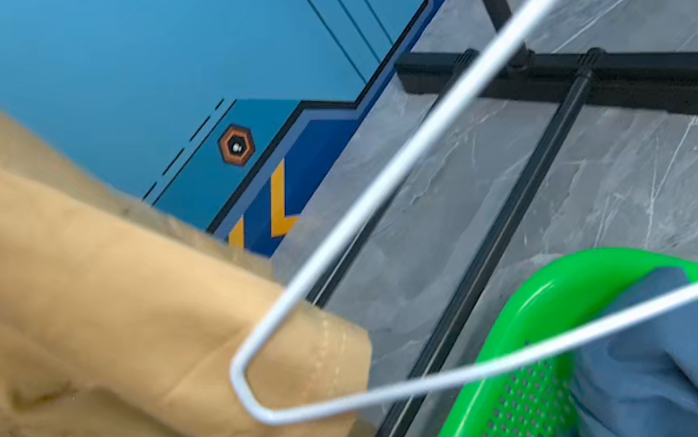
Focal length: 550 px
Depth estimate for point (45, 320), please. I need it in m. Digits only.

0.180

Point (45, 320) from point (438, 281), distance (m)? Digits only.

0.377

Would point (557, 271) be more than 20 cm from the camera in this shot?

Yes.

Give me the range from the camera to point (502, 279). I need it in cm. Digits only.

46.9

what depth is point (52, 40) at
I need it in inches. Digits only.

20.8

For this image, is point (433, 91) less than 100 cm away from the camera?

Yes.

